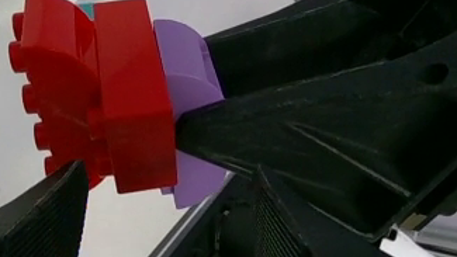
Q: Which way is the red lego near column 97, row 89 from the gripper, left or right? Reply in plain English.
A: Left, no doubt.
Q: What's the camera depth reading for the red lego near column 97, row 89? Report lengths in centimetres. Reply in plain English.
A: I'd say 15.9 centimeters.
